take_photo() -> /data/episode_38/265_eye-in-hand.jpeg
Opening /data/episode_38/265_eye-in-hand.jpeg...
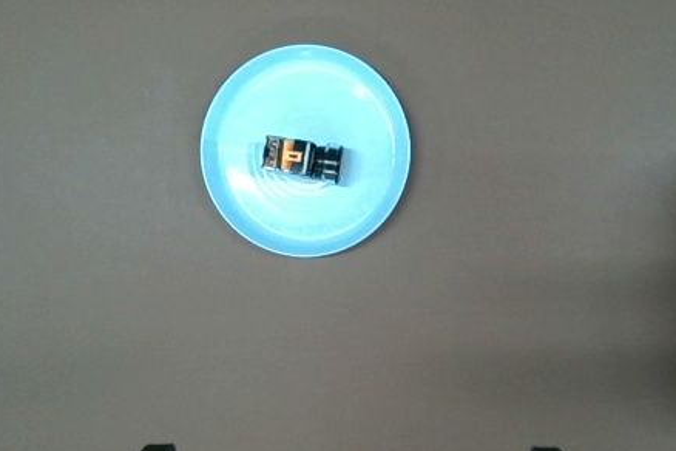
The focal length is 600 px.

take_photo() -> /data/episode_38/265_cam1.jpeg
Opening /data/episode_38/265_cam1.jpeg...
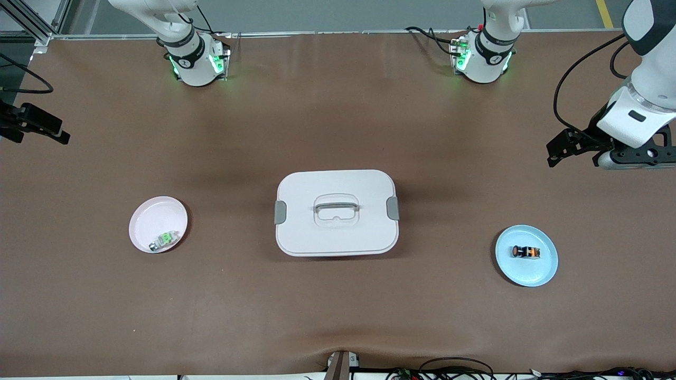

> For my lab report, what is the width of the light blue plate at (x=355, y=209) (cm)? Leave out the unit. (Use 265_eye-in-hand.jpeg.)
18.6
